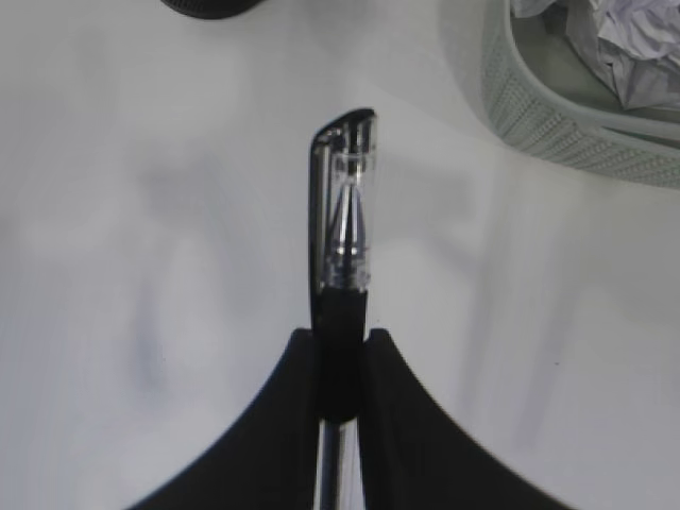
Input: i need the depth for the surface at x=87, y=361
Output: Approximately 10.3 in.
Input: Which is nearer to us in this shot, the surface at x=21, y=259 or the pen seen at x=343, y=223?
Output: The pen seen at x=343, y=223 is closer.
Input: Looking at this photo, is the surface at x=634, y=148 or the surface at x=646, y=403 farther from where the picture was taken?
Output: That would be the surface at x=646, y=403.
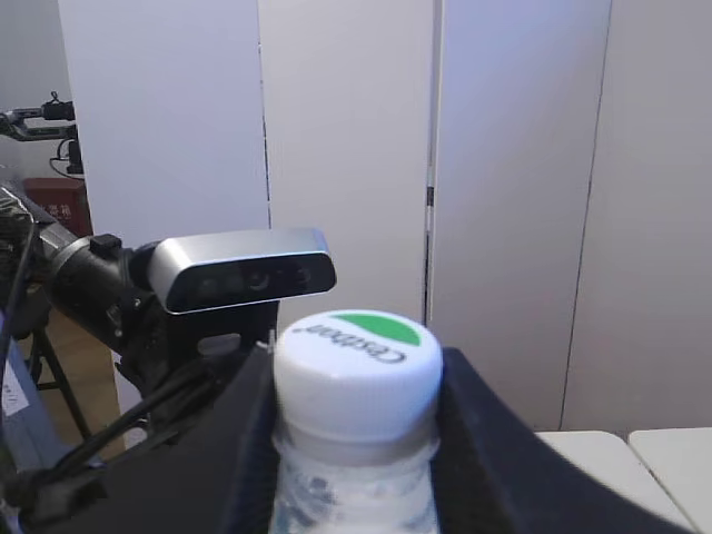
Input: i need the depth for the white cap seen at x=356, y=353
Output: Approximately 3.8 in.
Input: Which is nearer to us in this shot, the surface at x=567, y=22 or the surface at x=398, y=366?
Output: The surface at x=398, y=366 is closer.
